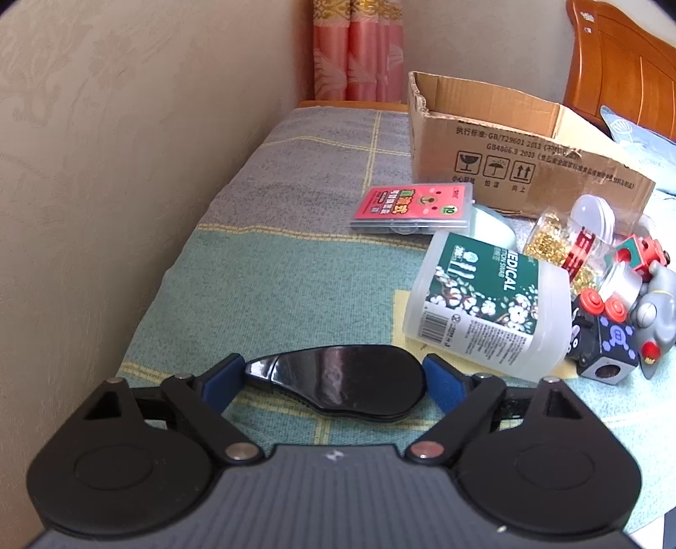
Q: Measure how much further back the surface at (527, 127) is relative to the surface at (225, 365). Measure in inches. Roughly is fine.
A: 10
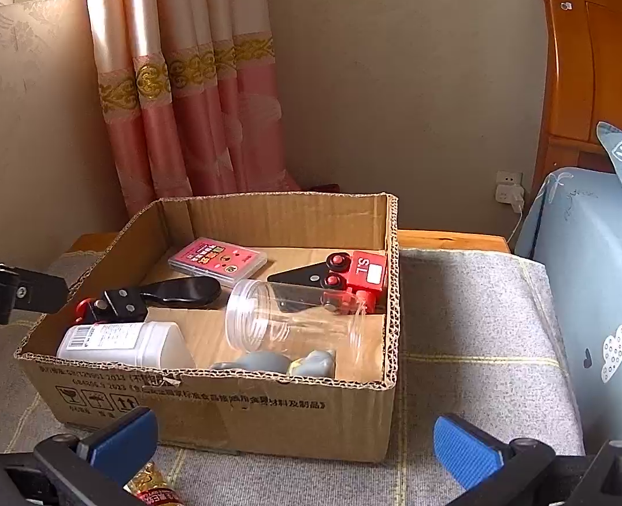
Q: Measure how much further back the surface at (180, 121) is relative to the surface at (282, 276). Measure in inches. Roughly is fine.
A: 11
